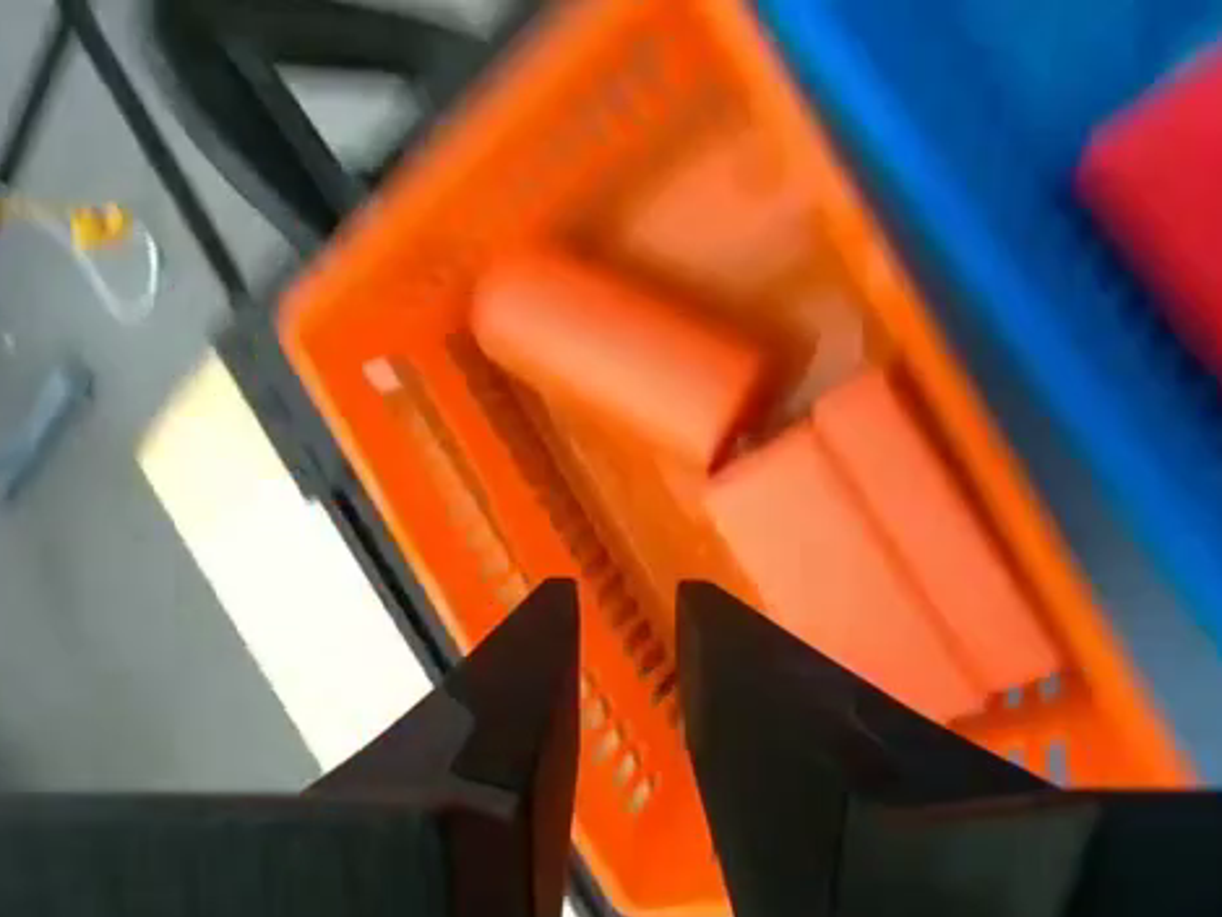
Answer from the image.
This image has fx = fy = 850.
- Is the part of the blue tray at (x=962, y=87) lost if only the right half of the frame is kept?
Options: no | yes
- no
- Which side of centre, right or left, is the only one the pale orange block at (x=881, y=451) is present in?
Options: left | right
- right
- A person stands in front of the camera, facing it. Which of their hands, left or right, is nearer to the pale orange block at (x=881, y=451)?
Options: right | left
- left
